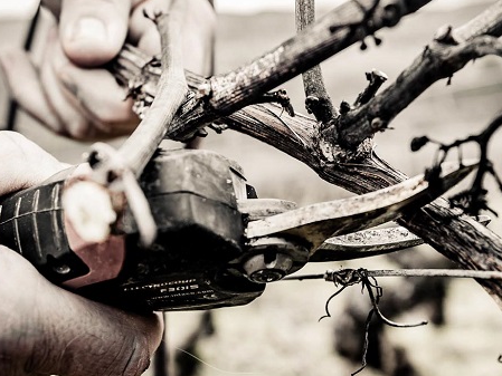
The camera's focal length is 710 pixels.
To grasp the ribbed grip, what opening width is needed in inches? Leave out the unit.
1.7

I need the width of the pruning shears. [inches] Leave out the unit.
2.5

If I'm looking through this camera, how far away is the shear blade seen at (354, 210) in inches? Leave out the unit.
10.7

